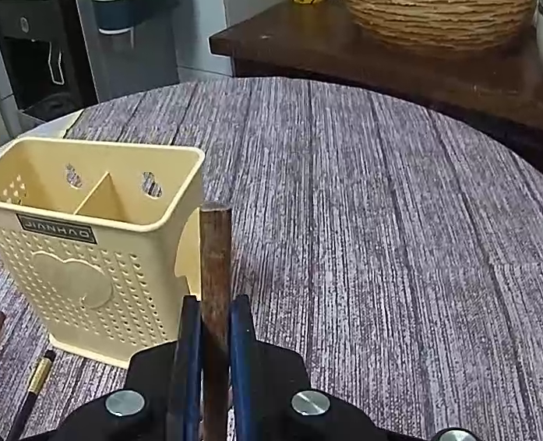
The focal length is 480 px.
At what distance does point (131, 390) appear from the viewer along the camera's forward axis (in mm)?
81

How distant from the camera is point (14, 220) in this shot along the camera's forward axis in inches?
9.62

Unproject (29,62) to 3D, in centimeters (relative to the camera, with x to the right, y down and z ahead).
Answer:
(-55.3, -36.3, 96.5)

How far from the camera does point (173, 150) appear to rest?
27.2 cm

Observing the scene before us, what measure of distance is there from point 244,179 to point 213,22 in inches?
22.91

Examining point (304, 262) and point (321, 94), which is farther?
point (321, 94)

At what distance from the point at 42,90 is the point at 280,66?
0.611m

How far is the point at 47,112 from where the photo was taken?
1.031 metres

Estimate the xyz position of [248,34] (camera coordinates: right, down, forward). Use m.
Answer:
(-0.040, -0.358, 0.878)

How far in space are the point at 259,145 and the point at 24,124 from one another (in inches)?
31.35

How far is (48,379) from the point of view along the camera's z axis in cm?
32.1

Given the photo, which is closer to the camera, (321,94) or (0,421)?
(0,421)

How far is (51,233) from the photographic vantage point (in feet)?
0.792

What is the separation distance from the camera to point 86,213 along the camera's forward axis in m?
0.275

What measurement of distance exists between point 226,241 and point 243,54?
2.706ft

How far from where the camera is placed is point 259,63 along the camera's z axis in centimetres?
89.6

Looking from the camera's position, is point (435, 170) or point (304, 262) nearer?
point (304, 262)

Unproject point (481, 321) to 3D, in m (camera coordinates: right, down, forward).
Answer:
(0.166, 0.080, 0.346)

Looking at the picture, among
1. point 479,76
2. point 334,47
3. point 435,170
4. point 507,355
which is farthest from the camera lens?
point 334,47

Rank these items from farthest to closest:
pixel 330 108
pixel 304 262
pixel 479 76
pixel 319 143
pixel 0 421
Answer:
1. pixel 479 76
2. pixel 330 108
3. pixel 319 143
4. pixel 304 262
5. pixel 0 421

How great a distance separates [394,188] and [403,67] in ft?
1.064

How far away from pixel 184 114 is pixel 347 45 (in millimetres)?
349

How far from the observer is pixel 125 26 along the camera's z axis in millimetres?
799
